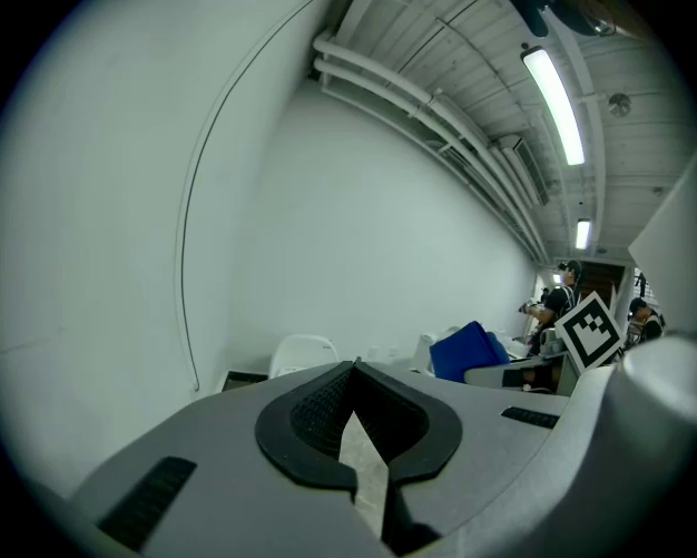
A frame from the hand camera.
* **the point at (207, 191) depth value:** 0.49 metres
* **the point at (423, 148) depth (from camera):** 1.48 metres
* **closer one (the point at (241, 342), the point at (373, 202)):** the point at (241, 342)
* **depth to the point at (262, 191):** 1.05 metres
